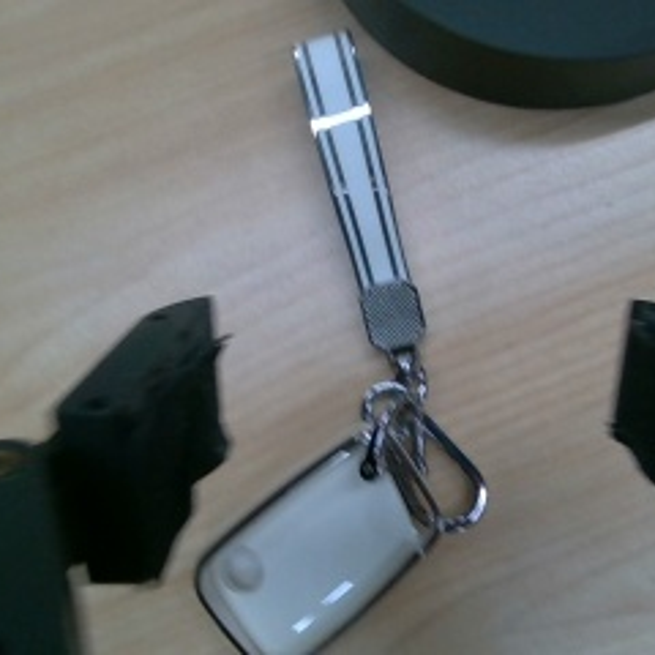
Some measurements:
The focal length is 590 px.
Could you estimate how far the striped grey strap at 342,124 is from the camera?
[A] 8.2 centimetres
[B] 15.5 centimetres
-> [B]
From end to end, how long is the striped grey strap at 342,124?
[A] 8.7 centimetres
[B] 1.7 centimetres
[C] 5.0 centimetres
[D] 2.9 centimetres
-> [A]
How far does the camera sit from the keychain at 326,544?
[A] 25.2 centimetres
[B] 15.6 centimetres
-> [B]
